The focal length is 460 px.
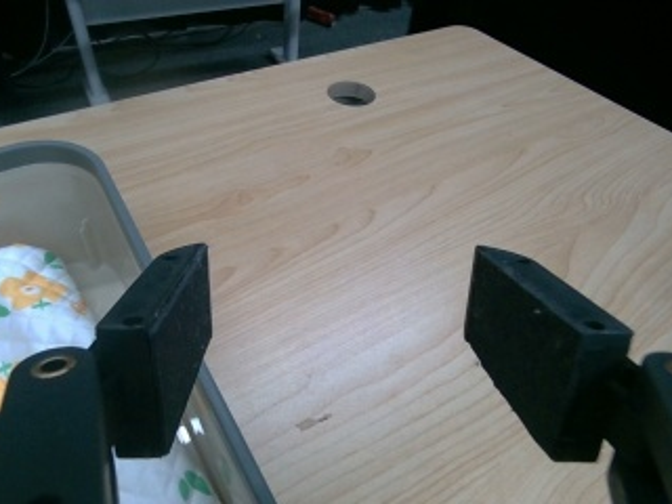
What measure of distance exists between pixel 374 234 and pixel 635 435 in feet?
0.887

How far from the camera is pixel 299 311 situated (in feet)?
0.919

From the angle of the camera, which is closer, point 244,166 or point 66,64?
point 244,166

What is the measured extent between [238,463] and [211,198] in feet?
0.774

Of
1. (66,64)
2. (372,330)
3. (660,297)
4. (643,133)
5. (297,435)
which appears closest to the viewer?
(297,435)

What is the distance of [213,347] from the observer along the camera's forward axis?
25.6cm

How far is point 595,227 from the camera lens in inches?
14.50

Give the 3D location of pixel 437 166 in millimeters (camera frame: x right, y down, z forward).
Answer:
(86, -73, 398)

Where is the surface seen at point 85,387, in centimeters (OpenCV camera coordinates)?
(-3.4, 1.8, 5.9)

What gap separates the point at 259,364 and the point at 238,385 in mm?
17

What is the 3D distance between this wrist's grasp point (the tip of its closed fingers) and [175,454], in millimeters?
123

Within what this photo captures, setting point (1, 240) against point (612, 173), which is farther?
point (612, 173)

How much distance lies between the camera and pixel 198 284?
0.299 ft

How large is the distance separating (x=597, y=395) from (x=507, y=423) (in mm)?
198

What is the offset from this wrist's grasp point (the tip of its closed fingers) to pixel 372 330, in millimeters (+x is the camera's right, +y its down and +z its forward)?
(22, 40, 165)

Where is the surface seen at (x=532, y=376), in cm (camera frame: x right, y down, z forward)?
(3.4, 2.2, 8.2)

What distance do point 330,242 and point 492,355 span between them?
9.14 inches

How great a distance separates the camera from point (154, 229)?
310mm

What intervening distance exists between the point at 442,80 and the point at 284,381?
1.273 feet

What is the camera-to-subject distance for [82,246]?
10.34 inches

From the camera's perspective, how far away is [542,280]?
3.41 inches

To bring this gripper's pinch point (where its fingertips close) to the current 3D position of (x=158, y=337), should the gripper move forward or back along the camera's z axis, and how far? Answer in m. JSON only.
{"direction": "back", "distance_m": 0.045}

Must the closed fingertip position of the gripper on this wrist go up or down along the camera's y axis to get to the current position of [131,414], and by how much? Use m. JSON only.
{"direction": "down", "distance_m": 0.018}

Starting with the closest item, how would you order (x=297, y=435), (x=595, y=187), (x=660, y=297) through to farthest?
(x=297, y=435)
(x=660, y=297)
(x=595, y=187)

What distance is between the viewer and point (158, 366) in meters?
0.069

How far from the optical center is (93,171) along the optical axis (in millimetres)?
218

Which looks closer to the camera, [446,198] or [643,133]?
[446,198]
